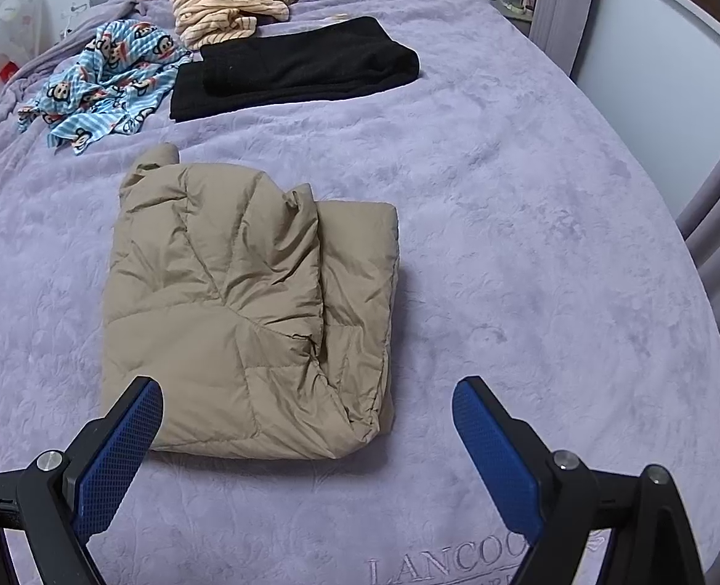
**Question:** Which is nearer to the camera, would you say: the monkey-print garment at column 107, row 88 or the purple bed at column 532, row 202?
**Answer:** The nearer to the camera, of the monkey-print garment at column 107, row 88 and the purple bed at column 532, row 202, is the purple bed.

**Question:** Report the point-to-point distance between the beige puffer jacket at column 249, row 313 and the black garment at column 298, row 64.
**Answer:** From the beige puffer jacket at column 249, row 313 to the black garment at column 298, row 64 it is 0.593 m.

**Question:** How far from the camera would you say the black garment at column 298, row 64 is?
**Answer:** Measured from the camera, the black garment at column 298, row 64 is 0.653 m away.

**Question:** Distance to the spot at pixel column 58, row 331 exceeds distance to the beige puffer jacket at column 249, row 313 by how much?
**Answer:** The spot at pixel column 58, row 331 is more remote from the camera than the beige puffer jacket at column 249, row 313 by 0.096 m.

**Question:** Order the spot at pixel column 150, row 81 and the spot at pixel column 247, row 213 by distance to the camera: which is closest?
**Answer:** Out of the spot at pixel column 150, row 81 and the spot at pixel column 247, row 213, closest to the camera is the spot at pixel column 247, row 213.

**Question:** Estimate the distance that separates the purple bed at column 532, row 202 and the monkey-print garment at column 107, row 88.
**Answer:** Taking depth into account, the purple bed at column 532, row 202 and the monkey-print garment at column 107, row 88 are 0.887 m apart.

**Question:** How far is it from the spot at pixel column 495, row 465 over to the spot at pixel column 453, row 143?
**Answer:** Measured in 3D, the distance from the spot at pixel column 495, row 465 to the spot at pixel column 453, row 143 is 0.551 m.

